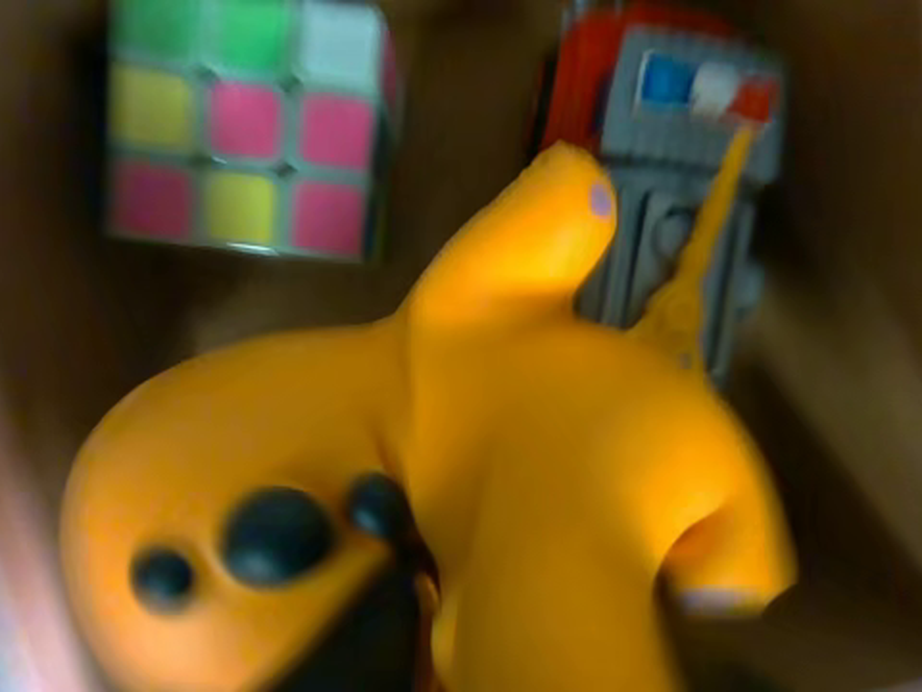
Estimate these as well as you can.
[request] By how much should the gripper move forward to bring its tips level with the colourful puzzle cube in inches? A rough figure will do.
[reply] 3
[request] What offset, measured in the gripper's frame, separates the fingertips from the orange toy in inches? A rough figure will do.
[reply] 0 to the left, 1 up, 0 forward
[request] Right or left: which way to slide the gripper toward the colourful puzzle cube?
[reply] left
